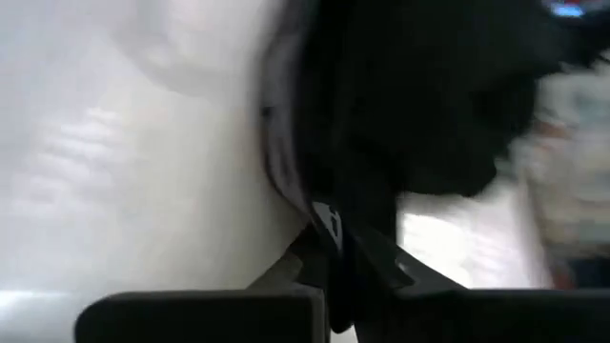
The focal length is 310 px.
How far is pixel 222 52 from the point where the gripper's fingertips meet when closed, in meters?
0.095

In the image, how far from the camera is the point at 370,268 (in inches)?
2.71

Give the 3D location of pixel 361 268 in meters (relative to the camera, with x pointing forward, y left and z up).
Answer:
(0.076, -0.013, -0.023)

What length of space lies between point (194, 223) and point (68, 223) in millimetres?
35

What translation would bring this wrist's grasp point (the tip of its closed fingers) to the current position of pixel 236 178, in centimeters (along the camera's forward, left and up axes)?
(1.0, 3.8, 1.8)

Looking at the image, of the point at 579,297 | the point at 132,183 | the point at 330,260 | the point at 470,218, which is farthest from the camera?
the point at 470,218

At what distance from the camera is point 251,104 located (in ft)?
0.452

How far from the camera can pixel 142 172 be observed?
0.341 feet

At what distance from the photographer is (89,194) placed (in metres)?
0.094

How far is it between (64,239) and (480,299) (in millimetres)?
102

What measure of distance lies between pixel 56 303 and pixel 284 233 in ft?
0.231

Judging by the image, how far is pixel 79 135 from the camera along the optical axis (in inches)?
3.93

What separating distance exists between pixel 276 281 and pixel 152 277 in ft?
0.174

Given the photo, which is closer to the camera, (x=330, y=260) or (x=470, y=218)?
(x=330, y=260)

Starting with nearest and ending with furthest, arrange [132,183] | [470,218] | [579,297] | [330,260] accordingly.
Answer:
[579,297]
[330,260]
[132,183]
[470,218]

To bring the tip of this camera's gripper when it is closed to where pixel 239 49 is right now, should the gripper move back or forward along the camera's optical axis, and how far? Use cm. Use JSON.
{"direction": "forward", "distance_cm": 3.7}

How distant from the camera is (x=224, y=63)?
14.0cm

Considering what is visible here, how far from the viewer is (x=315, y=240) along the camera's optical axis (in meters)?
0.081

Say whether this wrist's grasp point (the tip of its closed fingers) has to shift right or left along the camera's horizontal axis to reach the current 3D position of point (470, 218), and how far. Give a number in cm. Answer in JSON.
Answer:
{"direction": "right", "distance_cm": 8.7}

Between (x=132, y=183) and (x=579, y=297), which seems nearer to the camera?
(x=579, y=297)

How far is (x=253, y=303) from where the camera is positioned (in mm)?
35

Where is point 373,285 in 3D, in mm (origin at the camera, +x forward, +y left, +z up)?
(67, -14, -24)

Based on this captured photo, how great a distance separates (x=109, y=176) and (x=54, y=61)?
1.83 inches

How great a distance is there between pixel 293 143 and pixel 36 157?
8.3cm

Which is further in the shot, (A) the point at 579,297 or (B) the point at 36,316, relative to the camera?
(B) the point at 36,316

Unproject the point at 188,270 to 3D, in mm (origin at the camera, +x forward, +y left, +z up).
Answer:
(98, 38, -31)

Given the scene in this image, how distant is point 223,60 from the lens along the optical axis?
5.52 inches
